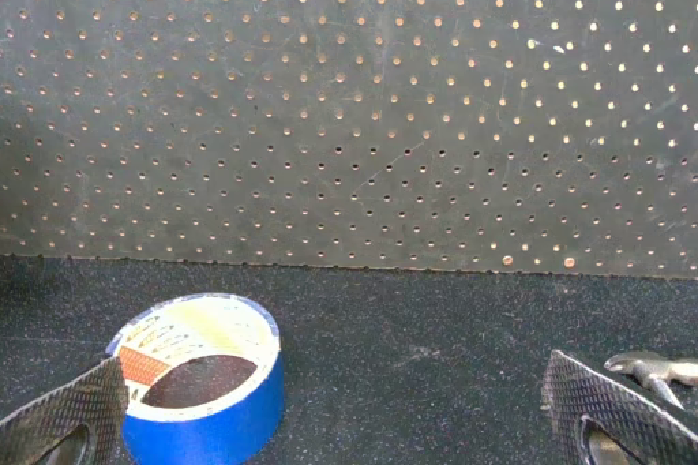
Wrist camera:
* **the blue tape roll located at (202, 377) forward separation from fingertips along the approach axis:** 5.1 inches.
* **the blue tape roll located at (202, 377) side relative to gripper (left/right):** Left.
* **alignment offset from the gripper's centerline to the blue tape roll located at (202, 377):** 3.4 inches left; 5.8 inches down.
